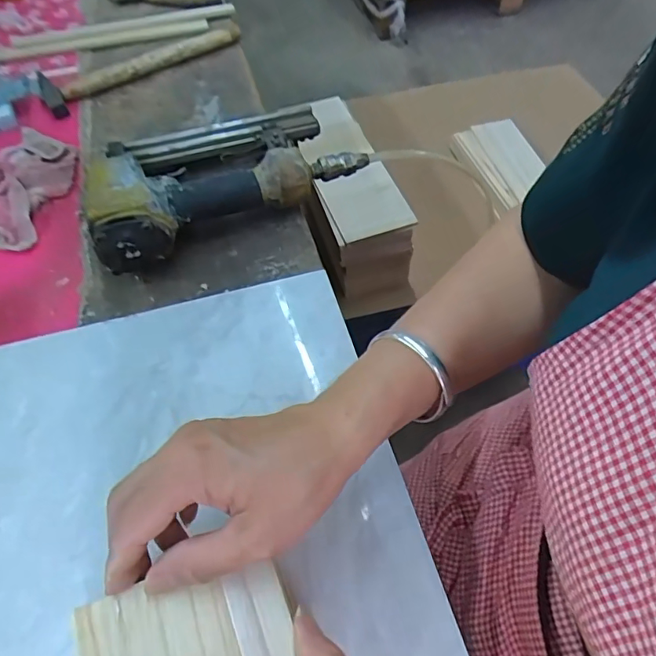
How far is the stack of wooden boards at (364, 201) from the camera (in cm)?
74.9
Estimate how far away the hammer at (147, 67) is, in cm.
60.8
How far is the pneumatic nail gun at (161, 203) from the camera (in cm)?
47.1
